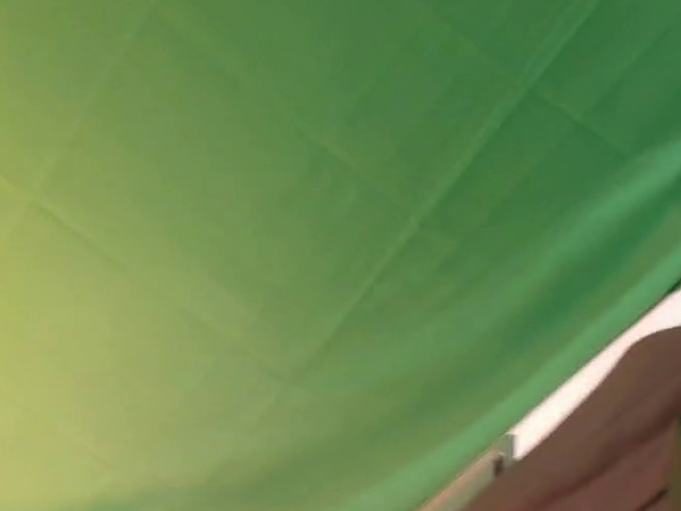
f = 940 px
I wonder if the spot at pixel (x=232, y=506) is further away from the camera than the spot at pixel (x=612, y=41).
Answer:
yes
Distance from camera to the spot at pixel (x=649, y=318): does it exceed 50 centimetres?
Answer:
yes
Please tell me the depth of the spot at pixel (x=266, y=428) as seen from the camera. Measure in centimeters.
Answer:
~78 centimetres
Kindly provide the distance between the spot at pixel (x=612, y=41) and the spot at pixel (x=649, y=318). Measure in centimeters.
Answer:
~21 centimetres
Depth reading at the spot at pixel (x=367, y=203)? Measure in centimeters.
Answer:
~70 centimetres
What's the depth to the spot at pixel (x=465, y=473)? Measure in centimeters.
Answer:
~77 centimetres
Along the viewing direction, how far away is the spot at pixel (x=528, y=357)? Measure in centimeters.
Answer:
~74 centimetres
